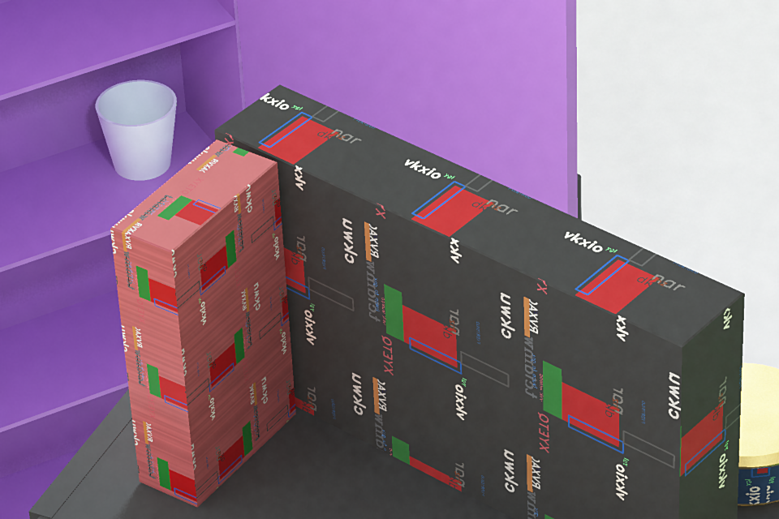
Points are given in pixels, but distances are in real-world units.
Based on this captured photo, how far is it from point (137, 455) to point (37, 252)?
1.597 m

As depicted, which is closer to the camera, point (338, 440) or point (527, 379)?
point (527, 379)

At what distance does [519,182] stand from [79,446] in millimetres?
836

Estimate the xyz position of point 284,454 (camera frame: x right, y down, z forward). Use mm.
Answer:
(-57, 106, 1781)

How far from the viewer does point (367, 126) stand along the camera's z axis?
5.667ft

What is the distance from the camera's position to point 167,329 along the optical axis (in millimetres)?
1680

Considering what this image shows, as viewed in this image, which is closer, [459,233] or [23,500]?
[459,233]

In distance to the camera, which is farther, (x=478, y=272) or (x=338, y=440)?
(x=338, y=440)

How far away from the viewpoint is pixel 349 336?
5.729ft

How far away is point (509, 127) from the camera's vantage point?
10.019 feet

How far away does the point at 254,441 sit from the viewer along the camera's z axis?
1.777 meters

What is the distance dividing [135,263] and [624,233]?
2369mm

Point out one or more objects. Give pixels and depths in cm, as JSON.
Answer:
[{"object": "box", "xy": [497, 330], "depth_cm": 166.0}]

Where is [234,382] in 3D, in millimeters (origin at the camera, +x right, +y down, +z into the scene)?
(-83, 65, 1738)

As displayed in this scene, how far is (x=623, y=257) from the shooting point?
1629 mm

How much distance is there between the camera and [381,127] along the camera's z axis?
10.496 feet

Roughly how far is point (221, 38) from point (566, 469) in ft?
5.627

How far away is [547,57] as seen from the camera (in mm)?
2964
